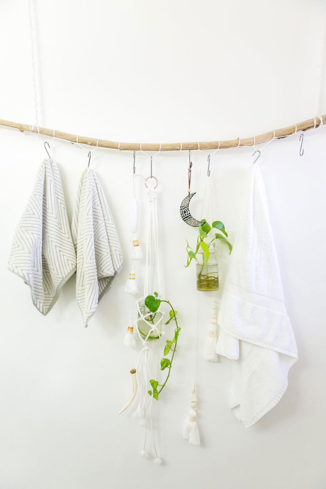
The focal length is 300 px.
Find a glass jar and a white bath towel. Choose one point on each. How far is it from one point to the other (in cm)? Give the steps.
Glass jar: at (207, 270), depth ~ 87.9 cm
White bath towel: at (255, 312), depth ~ 84.3 cm
Gap across the image ~ 17.4 cm
Depth gap = 87.9 - 84.3 = 3.6 cm
Distance = sqrt(gap across the image**2 + depth gap**2) = sqrt(17.4**2 + 3.6**2) = 17.8 cm
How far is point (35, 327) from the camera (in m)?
0.99
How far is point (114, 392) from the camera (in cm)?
98.5
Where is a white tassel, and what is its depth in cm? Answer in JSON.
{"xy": [192, 421], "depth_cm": 95.5}
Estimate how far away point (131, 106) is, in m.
0.95
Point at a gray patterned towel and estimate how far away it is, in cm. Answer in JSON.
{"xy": [93, 244], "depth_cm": 84.9}
